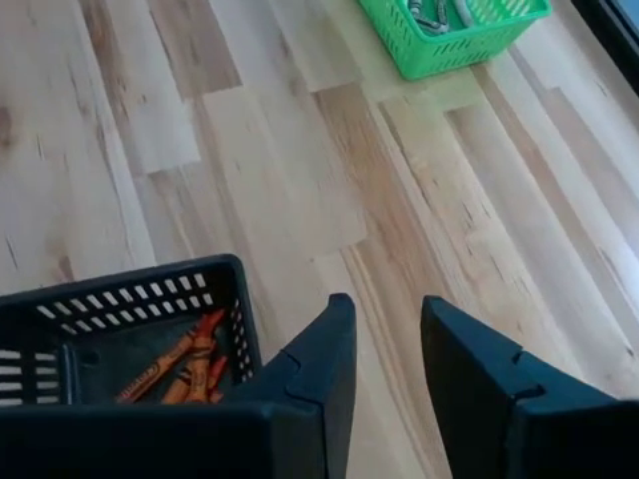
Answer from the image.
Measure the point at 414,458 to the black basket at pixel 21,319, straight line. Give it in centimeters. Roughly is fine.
Around 21 centimeters, point to point.
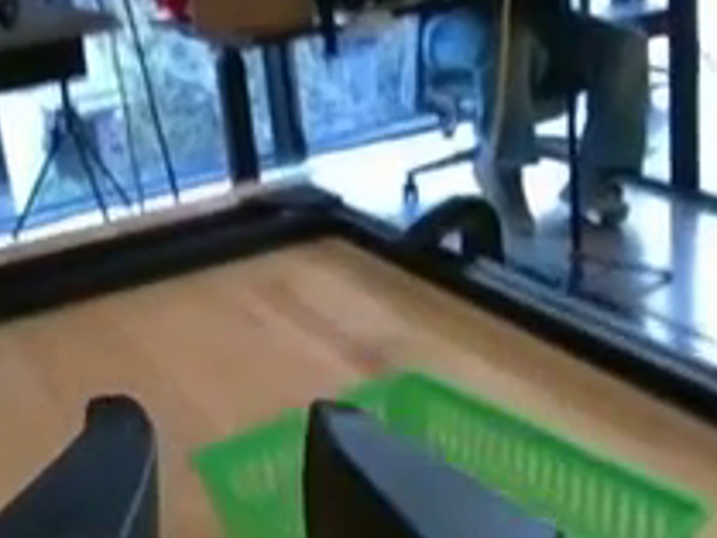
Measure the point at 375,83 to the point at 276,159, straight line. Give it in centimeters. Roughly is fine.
Around 42 centimeters, point to point.
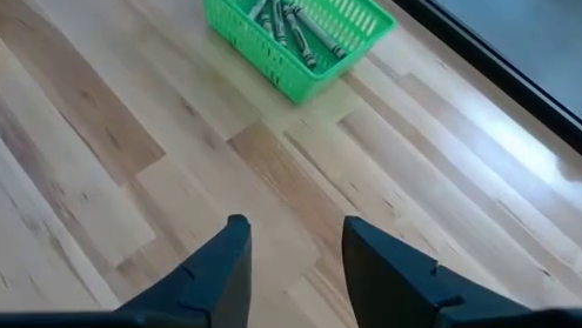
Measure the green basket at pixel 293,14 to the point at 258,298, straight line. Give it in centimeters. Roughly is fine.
Around 28 centimeters, point to point.
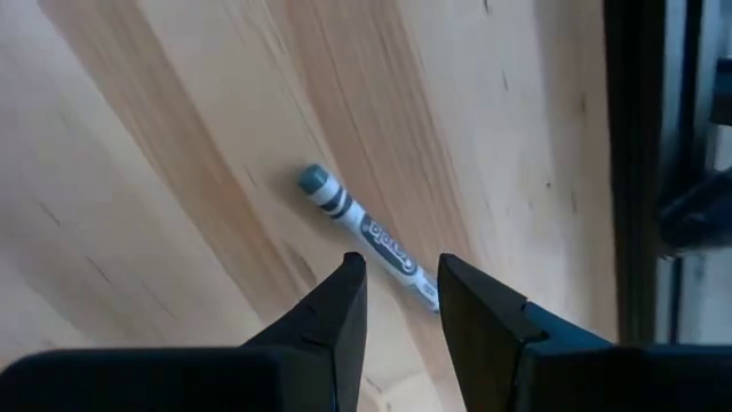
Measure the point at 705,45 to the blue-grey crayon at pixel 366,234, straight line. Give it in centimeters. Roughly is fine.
Around 12 centimeters, point to point.
